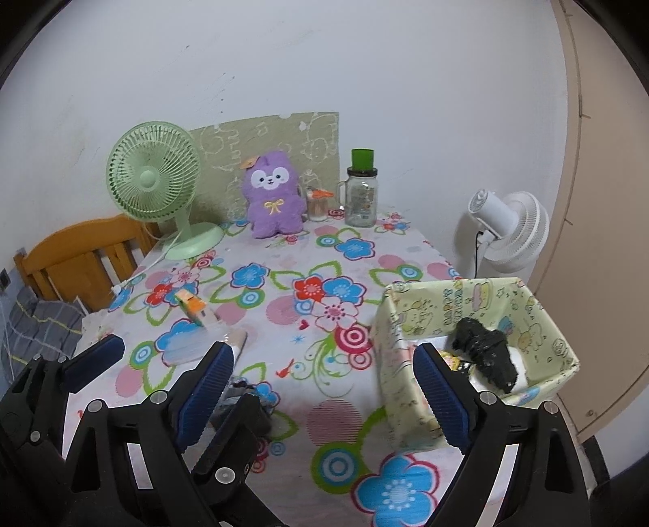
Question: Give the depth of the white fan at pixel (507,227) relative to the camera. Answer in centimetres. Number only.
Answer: 60.3

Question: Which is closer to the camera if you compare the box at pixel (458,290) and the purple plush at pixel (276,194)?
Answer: box

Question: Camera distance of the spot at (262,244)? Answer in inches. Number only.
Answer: 21.7

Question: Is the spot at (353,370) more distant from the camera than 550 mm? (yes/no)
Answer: no

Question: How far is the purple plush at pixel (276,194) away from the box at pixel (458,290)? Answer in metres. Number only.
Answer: 0.440

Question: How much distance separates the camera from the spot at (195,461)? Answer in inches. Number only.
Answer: 7.3

